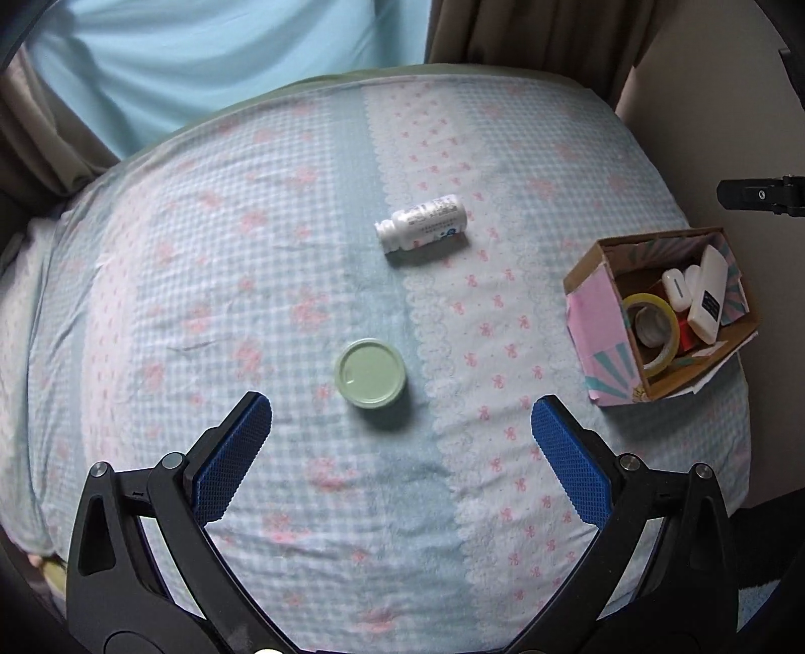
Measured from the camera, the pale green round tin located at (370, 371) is 290 millimetres away.
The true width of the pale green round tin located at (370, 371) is 68 millimetres.
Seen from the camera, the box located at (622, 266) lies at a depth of 321 millimetres.
